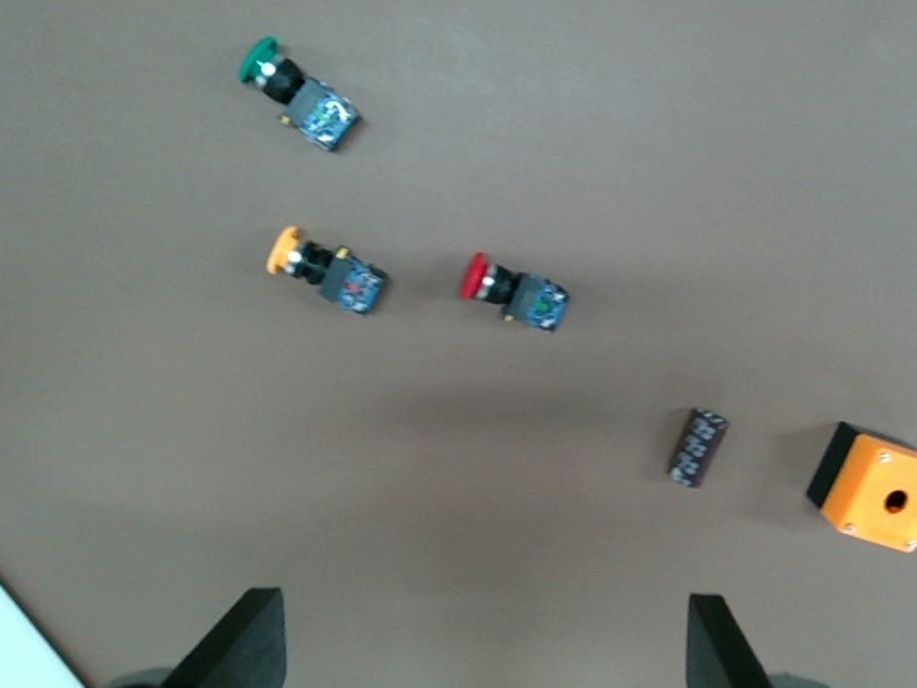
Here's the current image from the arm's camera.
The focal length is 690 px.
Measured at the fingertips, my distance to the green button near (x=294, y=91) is 427 millimeters.
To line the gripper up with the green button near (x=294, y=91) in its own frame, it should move 155 millimeters to the left and 209 millimeters up.
